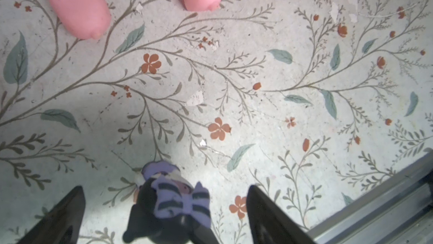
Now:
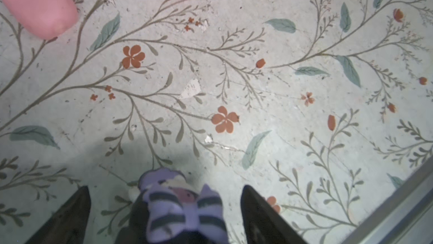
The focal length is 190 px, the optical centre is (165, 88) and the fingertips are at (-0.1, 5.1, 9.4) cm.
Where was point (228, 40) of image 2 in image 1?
[233, 62]
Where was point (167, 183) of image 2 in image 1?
[169, 175]
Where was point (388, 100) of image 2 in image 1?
[356, 133]
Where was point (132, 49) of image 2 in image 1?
[151, 57]
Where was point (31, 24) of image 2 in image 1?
[74, 27]
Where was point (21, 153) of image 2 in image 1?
[48, 131]
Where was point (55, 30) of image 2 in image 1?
[93, 35]
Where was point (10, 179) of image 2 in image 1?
[37, 150]
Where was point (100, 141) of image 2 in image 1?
[114, 130]
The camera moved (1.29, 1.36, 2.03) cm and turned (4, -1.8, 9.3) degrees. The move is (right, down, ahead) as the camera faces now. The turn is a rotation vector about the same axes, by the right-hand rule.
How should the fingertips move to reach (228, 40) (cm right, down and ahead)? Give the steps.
In image 1: (233, 62)
Lens distortion: small
Corrected for the turn = (233, 62) rotated by (-4, 1.8, -9.3) degrees = (235, 64)
Shift in y = 64 − 40 = 24 px
Pixels from centre = 64 − 88 = -24 px
Depth = (focal length × move down − pixels from centre × move ahead) / shift = (190 × 1.36 − (-24) × 2.03) / 24 = (258.4 − (-48.72)) / 24 = 307.12 / 24 = 12.8 cm
Right of the camera ≈ 4.3 cm
Down from the camera ≈ -3.0 cm
From the fingertips = (right, down, depth) − fingertips = (4.3, -3.0, 12.8) − (-0.1, 5.1, 9.4) = (4.4, -8.1, 3.4) cm
Between the fingers? no
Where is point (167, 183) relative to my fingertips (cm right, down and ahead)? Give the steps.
In image 1: (169, 175)
Lens distortion: small
Corrected for the turn = (169, 175) rotated by (-4, 1.8, -9.3) degrees = (191, 189)
Shift in x = 191 − 167 = 24 px
Pixels from centre = 191 − 165 = 26 px
Depth = (focal length × move right − pixels from centre × move ahead) / shift = (190 × 1.29 − 26 × 2.03) / 24 = (245.1 − 52.78) / 24 = 192.32 / 24 = 8.0 cm
Right of the camera ≈ 0.1 cm
Down from the camera ≈ 3.7 cm
From the fingertips = (right, down, depth) − fingertips = (0.1, 3.7, 8.0) − (-0.1, 5.1, 9.4) = (0.2, -1.4, -1.4) cm
Between the fingers? no
